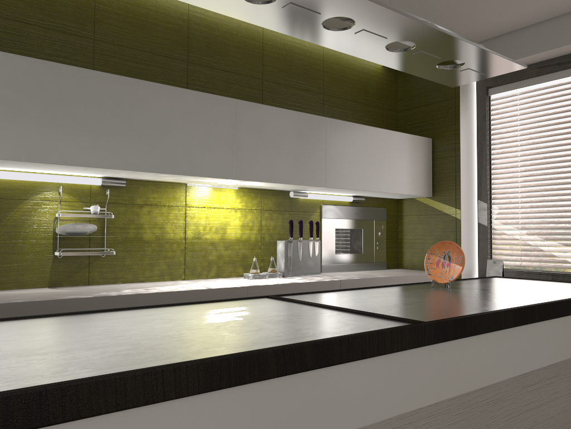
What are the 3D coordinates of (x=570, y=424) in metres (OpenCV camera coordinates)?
(1.20, 0.88, 2.08)

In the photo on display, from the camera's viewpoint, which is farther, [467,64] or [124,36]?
[124,36]

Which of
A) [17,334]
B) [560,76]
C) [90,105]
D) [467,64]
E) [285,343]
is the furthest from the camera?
[560,76]

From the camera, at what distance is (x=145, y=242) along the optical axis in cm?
265

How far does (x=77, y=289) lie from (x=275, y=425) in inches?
65.8

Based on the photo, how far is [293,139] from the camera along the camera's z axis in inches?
113

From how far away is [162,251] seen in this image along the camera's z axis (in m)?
2.70

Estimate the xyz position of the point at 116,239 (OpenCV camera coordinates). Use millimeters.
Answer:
(-871, 131, 2553)

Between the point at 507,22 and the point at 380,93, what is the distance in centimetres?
103

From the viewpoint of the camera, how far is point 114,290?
7.38 ft

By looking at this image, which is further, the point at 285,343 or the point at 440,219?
the point at 440,219

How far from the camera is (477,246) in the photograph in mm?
3586

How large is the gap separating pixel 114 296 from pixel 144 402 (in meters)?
1.42

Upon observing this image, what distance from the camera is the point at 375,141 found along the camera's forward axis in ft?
10.8

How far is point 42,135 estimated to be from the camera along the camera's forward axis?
2.05 m

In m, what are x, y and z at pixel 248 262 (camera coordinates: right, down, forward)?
(-0.23, 0.29, 3.04)

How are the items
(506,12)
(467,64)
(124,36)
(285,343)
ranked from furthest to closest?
(506,12)
(124,36)
(467,64)
(285,343)

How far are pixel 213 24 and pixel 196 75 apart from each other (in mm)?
342

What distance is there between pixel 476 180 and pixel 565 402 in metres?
1.87

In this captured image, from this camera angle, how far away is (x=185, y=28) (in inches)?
111

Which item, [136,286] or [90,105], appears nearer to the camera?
[90,105]

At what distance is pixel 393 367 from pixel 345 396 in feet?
0.50

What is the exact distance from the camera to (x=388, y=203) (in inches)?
152
